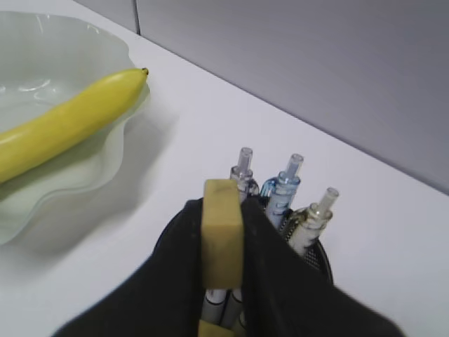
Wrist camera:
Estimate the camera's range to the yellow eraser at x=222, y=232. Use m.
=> About 0.096 m
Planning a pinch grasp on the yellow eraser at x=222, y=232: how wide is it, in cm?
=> About 1.2 cm
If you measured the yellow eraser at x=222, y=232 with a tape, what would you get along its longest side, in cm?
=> About 3.8 cm
